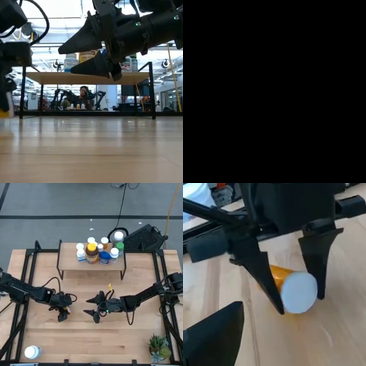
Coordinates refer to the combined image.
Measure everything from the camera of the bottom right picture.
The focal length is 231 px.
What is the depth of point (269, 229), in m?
0.22
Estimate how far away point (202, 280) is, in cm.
37.6
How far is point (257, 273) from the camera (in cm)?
22.2
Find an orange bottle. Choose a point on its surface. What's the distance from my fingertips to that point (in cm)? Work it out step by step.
Where the fingertips would meet: pixel (306, 309), depth ≈ 10.9 cm
Orange bottle: pixel (290, 285), depth ≈ 23.5 cm
Ahead = object depth − fingertip depth = 23.5 − 10.9 = 12.6 cm
Right of the fingertips ≈ -0.5 cm
Down from the fingertips ≈ -0.3 cm
Straight-line distance = √(ahead² + right² + down²) = √(12.6² + (-0.5)² + (-0.3)²) = 12.6 cm
